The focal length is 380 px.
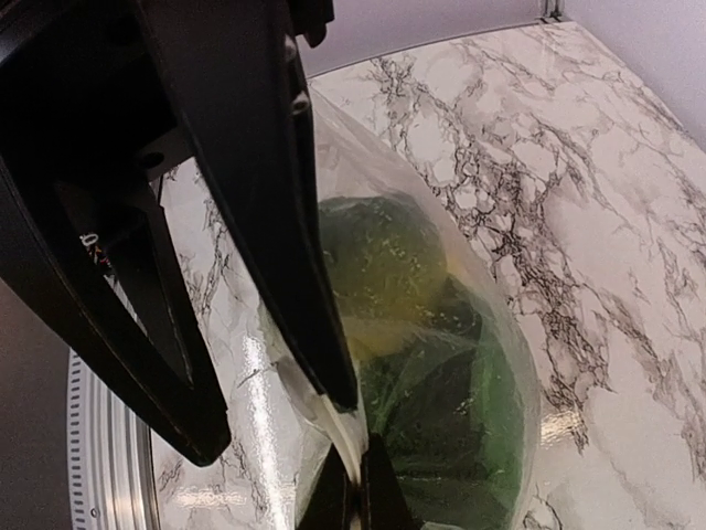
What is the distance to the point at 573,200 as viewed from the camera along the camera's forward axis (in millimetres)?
330

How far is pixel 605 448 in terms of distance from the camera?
0.742 feet

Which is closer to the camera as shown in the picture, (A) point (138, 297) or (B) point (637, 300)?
(A) point (138, 297)

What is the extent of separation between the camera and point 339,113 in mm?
463

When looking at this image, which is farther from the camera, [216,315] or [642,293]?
[216,315]

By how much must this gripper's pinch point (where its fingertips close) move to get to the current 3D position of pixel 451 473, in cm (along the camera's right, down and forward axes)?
(2.9, 0.8, 0.1)

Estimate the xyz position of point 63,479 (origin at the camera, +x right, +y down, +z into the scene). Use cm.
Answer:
(-33.6, 26.0, 31.7)

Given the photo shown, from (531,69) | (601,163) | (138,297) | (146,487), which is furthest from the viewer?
(531,69)

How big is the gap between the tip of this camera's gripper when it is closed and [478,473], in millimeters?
39

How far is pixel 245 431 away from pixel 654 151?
1.734ft

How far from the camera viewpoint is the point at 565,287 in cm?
29.5

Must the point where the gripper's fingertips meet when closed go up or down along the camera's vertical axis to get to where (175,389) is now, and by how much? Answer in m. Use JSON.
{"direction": "up", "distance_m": 0.028}

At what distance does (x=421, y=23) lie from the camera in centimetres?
52.2

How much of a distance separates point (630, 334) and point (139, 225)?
35.2cm

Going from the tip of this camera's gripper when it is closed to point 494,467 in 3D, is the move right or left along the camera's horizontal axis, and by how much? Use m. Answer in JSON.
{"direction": "right", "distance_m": 0.044}

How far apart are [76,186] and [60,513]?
1.594ft

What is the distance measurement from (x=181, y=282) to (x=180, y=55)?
6.2 cm

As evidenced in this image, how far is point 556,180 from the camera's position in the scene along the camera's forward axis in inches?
13.58

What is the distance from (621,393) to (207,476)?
36.4cm

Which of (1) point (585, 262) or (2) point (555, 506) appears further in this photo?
(1) point (585, 262)

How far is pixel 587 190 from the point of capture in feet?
1.086

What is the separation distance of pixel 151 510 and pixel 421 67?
24.49 inches

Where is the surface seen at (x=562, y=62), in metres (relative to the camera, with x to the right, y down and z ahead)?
(0.307, -0.281, 0.425)

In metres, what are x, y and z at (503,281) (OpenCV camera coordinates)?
(0.140, 0.016, 0.314)

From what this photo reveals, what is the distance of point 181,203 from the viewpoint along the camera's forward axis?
462 mm

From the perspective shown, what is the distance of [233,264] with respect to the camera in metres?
0.394

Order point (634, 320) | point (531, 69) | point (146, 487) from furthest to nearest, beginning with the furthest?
point (531, 69) > point (146, 487) > point (634, 320)
